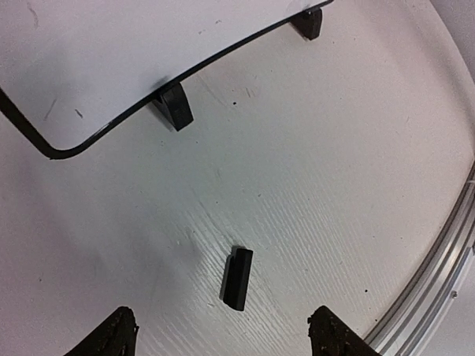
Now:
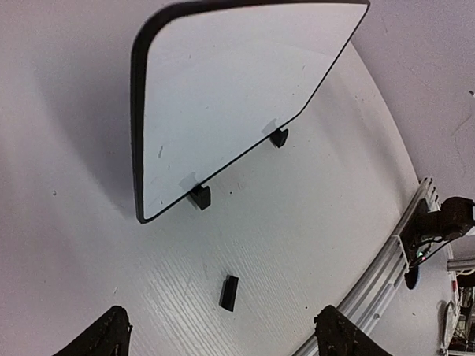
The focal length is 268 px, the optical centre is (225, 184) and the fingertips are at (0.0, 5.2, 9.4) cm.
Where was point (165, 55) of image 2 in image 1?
out of view
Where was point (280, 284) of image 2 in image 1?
[327, 257]
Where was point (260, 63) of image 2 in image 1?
out of view
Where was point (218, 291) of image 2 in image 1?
[218, 275]
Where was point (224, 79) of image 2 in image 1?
out of view
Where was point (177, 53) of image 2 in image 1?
out of view
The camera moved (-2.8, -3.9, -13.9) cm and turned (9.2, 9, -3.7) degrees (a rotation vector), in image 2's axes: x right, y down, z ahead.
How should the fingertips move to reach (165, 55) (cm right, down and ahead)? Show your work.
Same point in image 1: out of view, so can't triangulate
Estimated depth ≈ 10.2 cm
Right of the camera ≈ -2.5 cm
Down from the camera ≈ -5.4 cm
Offset = (right, down, depth) − fingertips = (-2.5, -5.4, 10.2) − (0.0, 5.2, 9.4) = (-2.5, -10.6, 0.8) cm
If I closed now, would that point be between the fingertips? no
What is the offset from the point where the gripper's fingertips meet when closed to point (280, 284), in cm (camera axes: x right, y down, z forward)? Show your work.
Same point in image 1: (327, 257)
Lens distortion: too large to triangulate
Estimated depth ≈ 33.7 cm
Right of the camera ≈ 7.4 cm
Down from the camera ≈ 13.4 cm
Offset = (right, down, depth) − fingertips = (7.4, 13.4, 33.7) − (0.0, 5.2, 9.4) = (7.4, 8.2, 24.3) cm
If I closed now, would that point be between the fingertips? no
